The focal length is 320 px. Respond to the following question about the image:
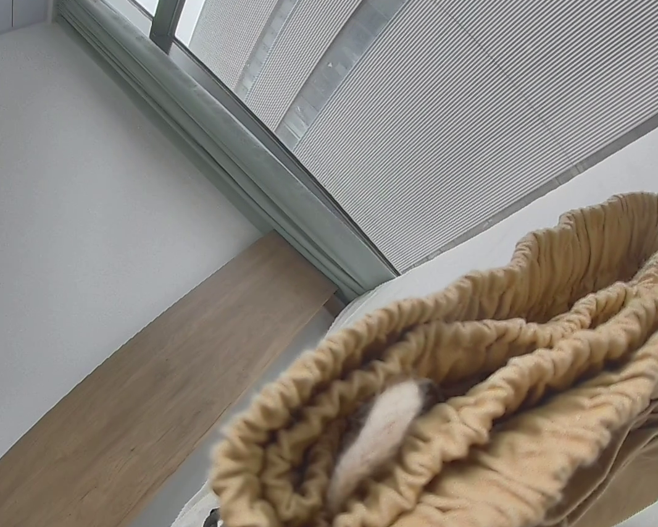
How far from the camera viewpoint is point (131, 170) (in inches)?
48.23

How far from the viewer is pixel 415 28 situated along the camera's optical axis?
84.0 centimetres

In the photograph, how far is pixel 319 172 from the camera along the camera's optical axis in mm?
1295

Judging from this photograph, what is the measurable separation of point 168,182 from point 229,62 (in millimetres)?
583

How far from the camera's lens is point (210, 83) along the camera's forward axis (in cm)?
128.7

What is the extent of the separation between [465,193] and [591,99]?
1.554ft

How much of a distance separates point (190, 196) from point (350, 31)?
2.986 feet

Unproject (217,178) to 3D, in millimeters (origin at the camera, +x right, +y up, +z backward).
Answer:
(-493, 382, -1373)

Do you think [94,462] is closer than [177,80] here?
Yes

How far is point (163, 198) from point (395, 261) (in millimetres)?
1000

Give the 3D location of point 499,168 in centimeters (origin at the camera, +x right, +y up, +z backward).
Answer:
(51.9, 29.9, -90.4)

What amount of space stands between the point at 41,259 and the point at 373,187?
1232 mm

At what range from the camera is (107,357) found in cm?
88.1

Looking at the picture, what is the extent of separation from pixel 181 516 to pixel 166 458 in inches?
6.94

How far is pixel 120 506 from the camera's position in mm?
632

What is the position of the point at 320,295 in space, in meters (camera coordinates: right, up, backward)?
(-0.038, -0.134, -1.342)

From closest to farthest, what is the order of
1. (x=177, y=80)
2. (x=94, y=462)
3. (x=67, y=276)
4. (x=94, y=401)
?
(x=94, y=462) → (x=94, y=401) → (x=67, y=276) → (x=177, y=80)

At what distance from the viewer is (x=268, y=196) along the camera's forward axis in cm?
127.2

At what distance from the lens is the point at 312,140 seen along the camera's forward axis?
1.24 meters

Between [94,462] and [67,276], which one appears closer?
[94,462]

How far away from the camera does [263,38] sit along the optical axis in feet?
3.64

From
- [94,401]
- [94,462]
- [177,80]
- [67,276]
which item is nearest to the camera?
[94,462]
